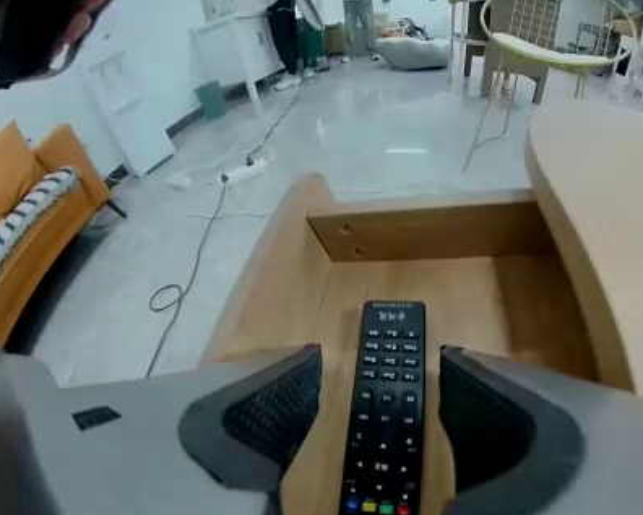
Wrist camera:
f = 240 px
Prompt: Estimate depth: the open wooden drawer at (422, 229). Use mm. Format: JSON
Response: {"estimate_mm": 174}

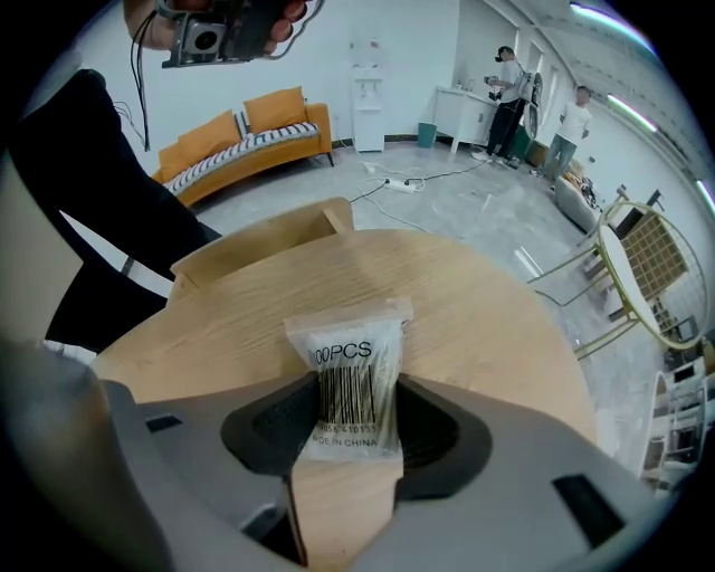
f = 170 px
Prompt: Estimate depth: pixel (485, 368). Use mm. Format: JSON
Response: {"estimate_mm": 109}

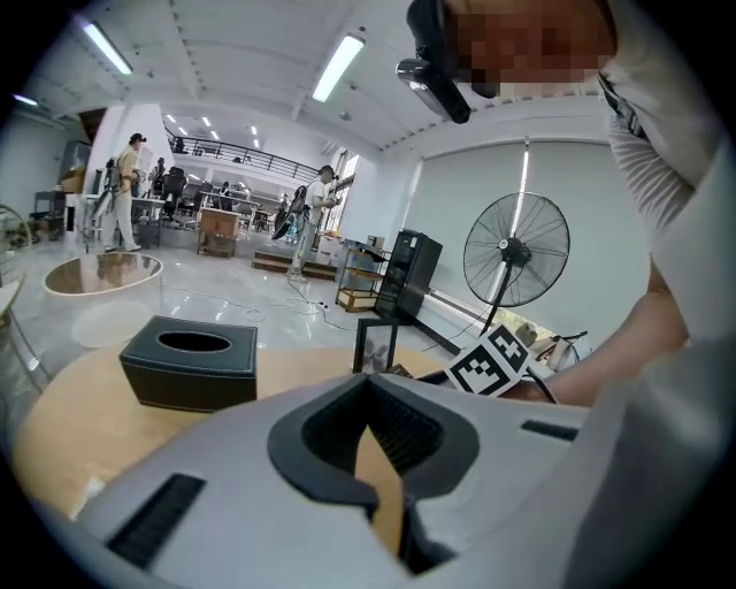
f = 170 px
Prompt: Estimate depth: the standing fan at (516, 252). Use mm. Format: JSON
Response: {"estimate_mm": 958}

